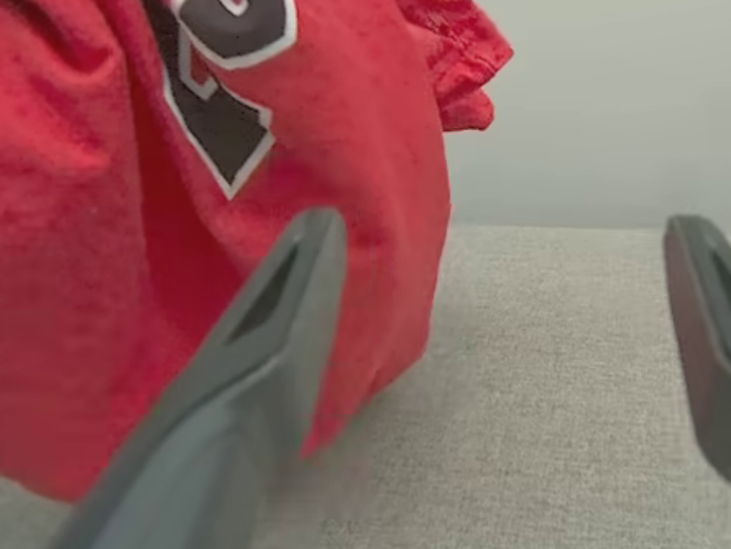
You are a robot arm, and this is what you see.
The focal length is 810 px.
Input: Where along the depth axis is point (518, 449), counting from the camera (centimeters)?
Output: 29.4 cm
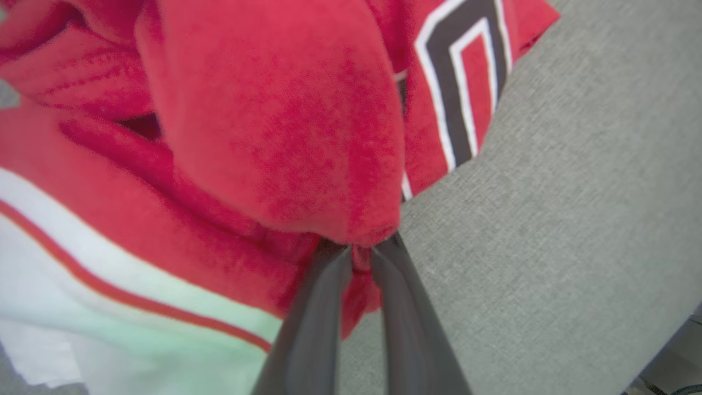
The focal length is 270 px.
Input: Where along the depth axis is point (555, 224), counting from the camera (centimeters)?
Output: 11.5 cm
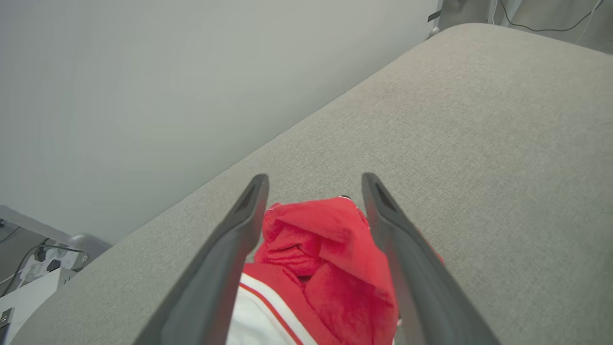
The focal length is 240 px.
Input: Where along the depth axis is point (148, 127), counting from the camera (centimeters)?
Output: 46.7 cm
